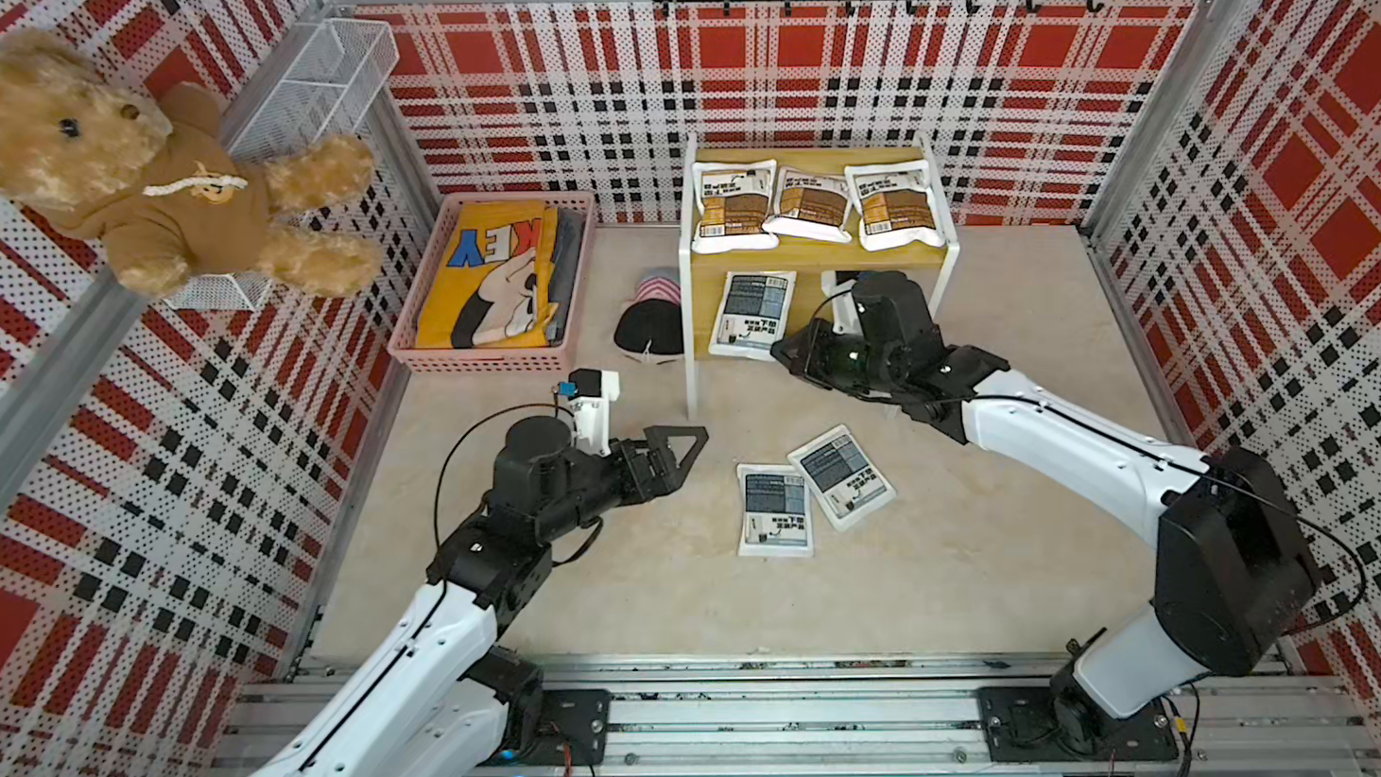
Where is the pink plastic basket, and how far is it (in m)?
(402, 344), 1.015 m
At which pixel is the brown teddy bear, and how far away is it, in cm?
(157, 170), 54.7 cm
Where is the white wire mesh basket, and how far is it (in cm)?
(323, 71), 91.5 cm
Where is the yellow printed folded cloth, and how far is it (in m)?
(494, 283), 1.061 m
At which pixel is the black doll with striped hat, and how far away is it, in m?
(650, 329), 0.989 m
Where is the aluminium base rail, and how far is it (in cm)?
(957, 753), 73.8 cm
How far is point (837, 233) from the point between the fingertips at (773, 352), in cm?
17.8
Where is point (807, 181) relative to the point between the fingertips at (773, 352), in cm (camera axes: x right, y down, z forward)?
3.7, -20.0, -5.1
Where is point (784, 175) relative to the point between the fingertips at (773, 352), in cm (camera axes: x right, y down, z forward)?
1.1, -20.9, -3.4
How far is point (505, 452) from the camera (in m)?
0.592
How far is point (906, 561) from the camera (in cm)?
87.3
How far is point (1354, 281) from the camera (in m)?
0.757
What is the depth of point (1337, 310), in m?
0.779
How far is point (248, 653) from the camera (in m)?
0.788
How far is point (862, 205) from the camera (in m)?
0.772
